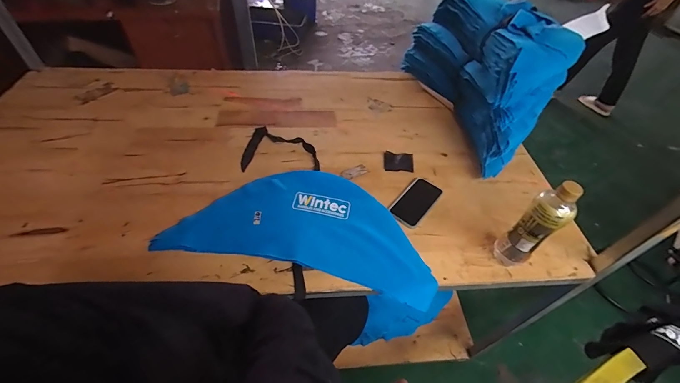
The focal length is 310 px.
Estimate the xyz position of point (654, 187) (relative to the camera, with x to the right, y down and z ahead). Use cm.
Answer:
(181.2, -2.3, 178.4)

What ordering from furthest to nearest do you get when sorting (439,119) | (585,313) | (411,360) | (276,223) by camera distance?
(585,313) → (411,360) → (439,119) → (276,223)

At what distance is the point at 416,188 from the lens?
749 millimetres

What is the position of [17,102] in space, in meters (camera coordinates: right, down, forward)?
(-0.883, -0.244, 0.849)

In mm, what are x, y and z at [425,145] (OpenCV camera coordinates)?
(240, -129, 874)

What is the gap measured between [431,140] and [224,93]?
0.646 meters

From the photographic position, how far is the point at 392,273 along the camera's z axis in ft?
2.037

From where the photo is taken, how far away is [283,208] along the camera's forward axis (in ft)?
2.249

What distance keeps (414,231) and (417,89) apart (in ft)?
1.931

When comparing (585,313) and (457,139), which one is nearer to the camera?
(457,139)

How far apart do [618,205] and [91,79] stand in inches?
101.73

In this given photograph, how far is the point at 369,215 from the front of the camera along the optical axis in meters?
0.687

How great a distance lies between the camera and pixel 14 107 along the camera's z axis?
2.743ft

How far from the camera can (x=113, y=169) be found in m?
0.733

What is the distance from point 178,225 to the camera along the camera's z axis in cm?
63.1

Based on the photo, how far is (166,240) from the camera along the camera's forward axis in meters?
0.608

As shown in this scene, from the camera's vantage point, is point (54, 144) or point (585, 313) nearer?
point (54, 144)

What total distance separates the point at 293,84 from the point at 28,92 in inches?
29.75

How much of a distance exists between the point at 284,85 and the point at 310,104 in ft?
0.409

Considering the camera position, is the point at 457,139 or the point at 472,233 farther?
the point at 457,139

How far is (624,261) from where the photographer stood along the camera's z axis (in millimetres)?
600

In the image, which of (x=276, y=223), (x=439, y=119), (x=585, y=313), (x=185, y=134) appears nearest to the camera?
(x=276, y=223)

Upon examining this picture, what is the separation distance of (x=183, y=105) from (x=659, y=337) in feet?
4.379
